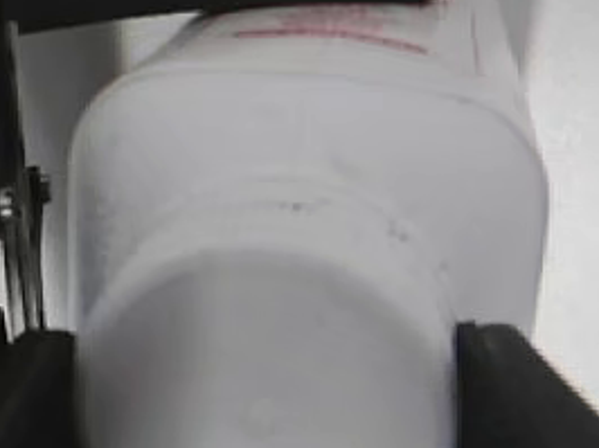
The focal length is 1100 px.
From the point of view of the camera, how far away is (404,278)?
0.102 metres

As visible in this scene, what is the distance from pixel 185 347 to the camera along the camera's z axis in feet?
0.335

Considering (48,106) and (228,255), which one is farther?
(48,106)

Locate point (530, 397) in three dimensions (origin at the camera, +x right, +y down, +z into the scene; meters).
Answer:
(0.021, 0.015, 0.100)

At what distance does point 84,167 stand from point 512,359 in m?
0.054

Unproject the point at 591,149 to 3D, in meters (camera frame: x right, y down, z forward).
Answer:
(0.057, -0.015, 0.218)

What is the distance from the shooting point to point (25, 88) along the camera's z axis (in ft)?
0.757

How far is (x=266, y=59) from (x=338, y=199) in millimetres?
24

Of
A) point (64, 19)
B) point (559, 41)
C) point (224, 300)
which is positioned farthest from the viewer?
point (559, 41)

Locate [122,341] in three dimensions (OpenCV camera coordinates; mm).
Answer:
(-17, 11, 103)

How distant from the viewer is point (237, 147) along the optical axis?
0.120m

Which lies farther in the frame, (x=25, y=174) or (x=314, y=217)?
(x=25, y=174)

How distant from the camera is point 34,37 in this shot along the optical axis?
0.227 metres

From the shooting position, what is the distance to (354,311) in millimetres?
100

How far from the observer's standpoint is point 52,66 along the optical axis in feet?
0.750

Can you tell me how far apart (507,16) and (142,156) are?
0.110m

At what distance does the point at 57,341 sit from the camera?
0.368 feet

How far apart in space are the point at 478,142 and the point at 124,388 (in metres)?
0.046

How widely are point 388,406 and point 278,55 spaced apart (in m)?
0.046

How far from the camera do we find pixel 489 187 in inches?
4.73

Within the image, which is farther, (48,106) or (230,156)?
(48,106)

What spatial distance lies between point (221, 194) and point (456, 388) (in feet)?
0.098

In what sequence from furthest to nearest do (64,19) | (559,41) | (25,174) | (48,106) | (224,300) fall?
(48,106) → (559,41) → (25,174) → (64,19) → (224,300)
